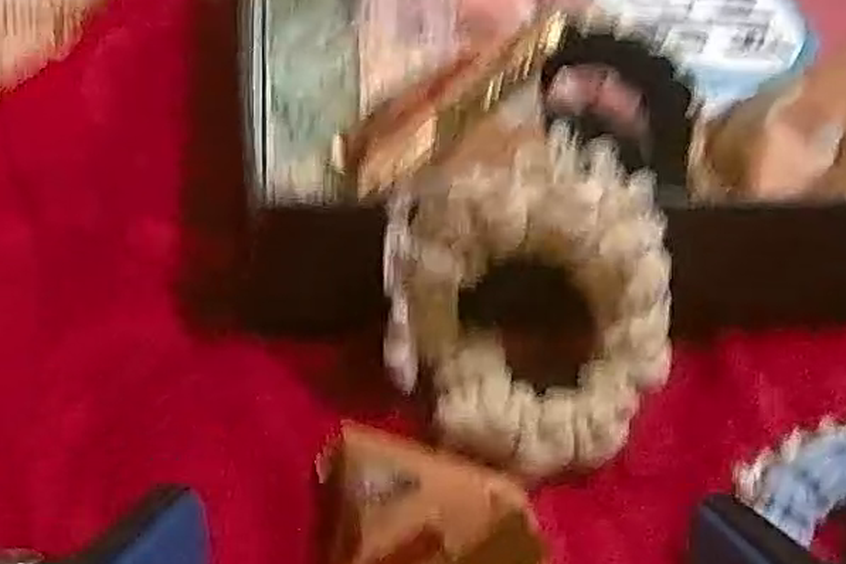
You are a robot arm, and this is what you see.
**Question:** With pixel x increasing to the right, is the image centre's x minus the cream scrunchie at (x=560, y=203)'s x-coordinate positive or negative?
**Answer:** Negative.

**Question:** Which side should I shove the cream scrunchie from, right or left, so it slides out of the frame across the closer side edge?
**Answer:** Left.

